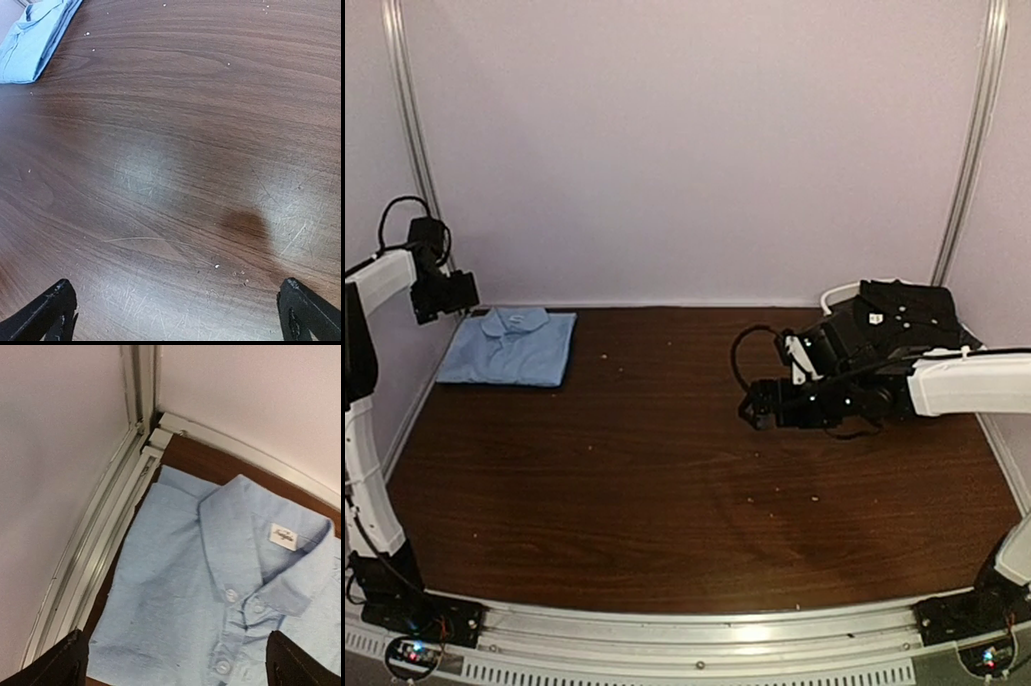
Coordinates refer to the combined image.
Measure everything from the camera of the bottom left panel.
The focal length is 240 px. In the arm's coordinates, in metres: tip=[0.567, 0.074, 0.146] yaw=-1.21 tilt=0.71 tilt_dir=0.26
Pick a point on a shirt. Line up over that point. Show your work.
Shirt: at (225, 594)
Spot straight below the gripper: (166, 619)
Error right in the picture ≈ 0.051 m
Error up in the picture ≈ 0.021 m
Picture right, in the arm's axes = (cos(yaw), sin(yaw)) = (cos(-1.21), sin(-1.21)) = (0.353, -0.936)
Picture up, in the arm's axes = (-sin(yaw), cos(yaw)) = (0.936, 0.353)
Move = error right × picture right + error up × picture up = 0.051 × (0.353, -0.936) + 0.021 × (0.936, 0.353) = (0.038, -0.040) m
Target = tip + move = (0.567, 0.074) + (0.038, -0.040) = (0.605, 0.034) m
Distance to move = √(0.038² + (-0.040)²) = 0.055 m
Lined up to begin with (within 0.02 m)? 0.055 ≥ 0.02, so no
